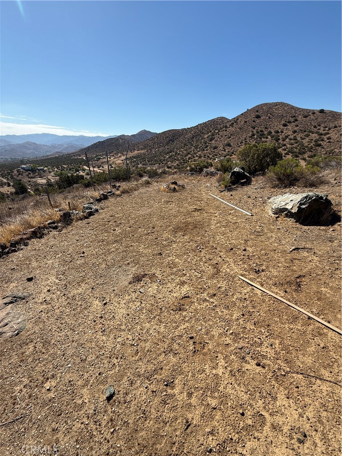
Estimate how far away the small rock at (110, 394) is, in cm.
124.3
